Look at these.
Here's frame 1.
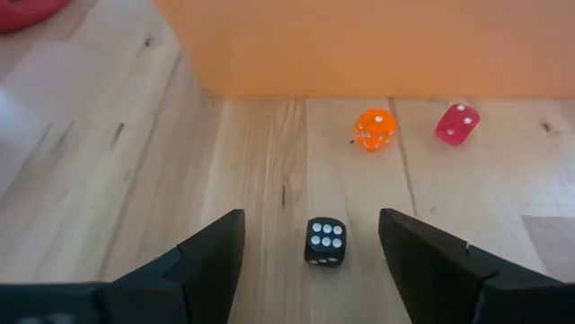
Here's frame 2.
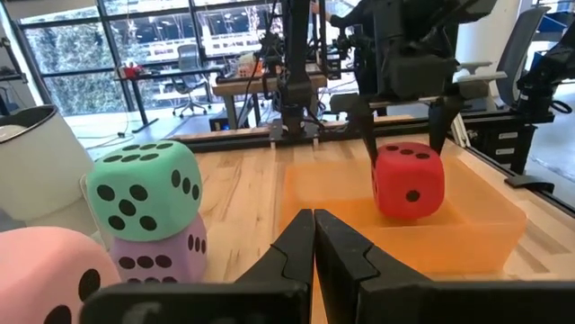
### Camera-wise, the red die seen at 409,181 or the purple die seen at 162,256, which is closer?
the purple die

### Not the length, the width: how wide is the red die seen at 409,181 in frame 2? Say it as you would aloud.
eight centimetres

